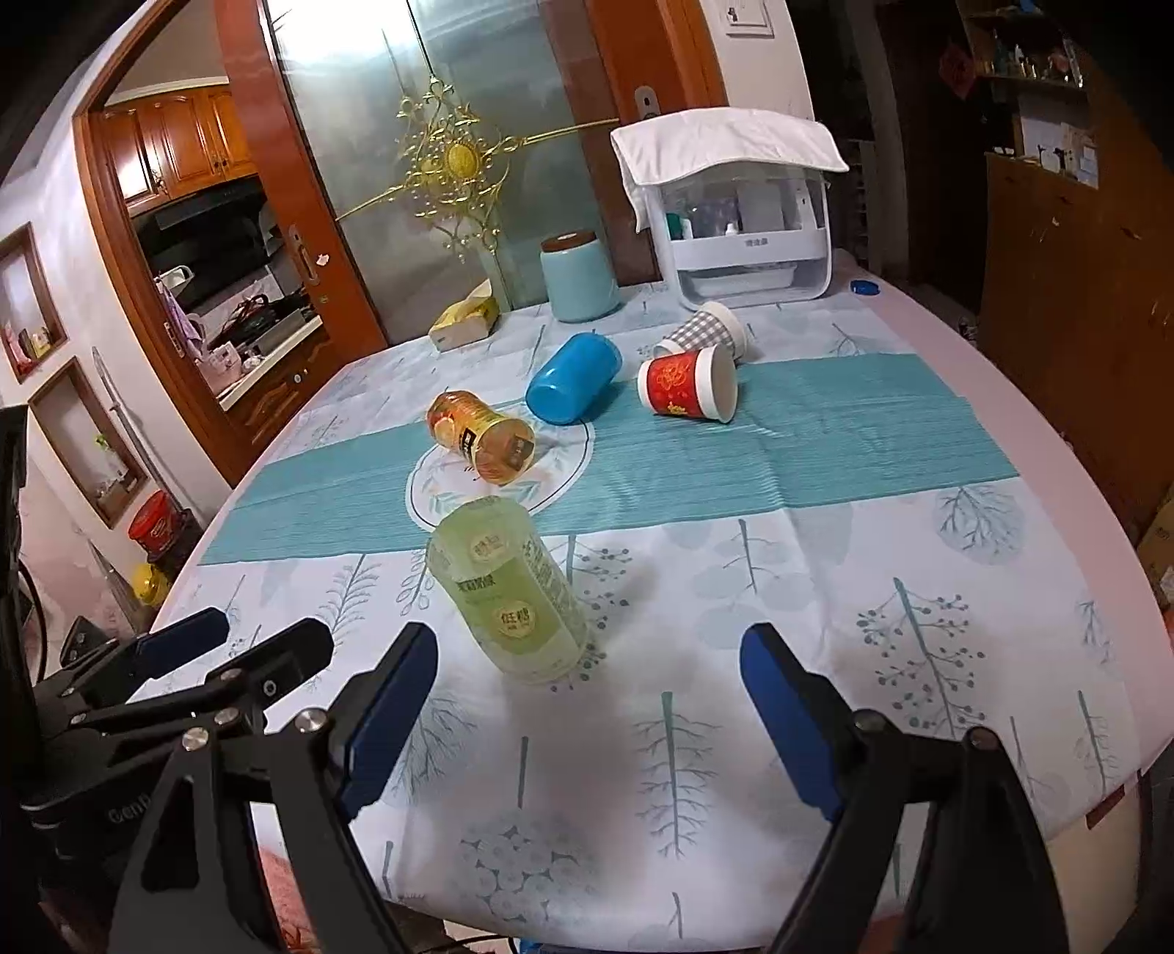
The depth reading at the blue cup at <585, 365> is 44 cm.
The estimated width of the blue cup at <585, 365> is 6 cm.
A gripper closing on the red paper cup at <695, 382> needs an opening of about 6 cm.
